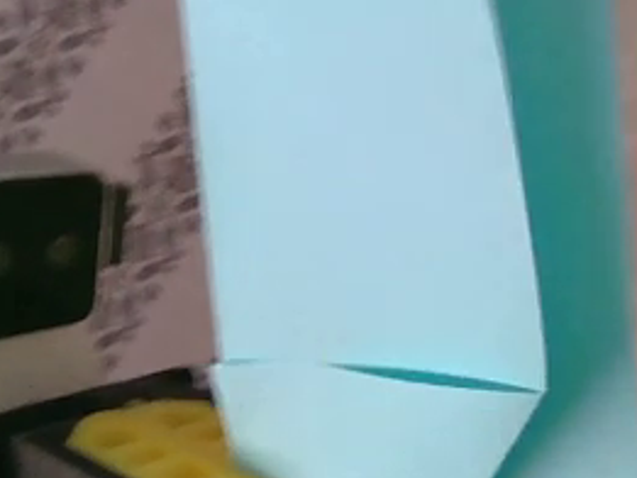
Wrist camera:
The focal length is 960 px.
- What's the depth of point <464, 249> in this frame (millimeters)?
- 137 mm
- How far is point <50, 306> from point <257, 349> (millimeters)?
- 71 mm
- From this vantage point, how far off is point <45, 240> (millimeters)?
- 230 mm
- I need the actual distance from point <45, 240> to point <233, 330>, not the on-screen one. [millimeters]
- 61 mm
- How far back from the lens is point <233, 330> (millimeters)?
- 195 mm
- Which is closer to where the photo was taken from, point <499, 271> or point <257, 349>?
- Point <499, 271>
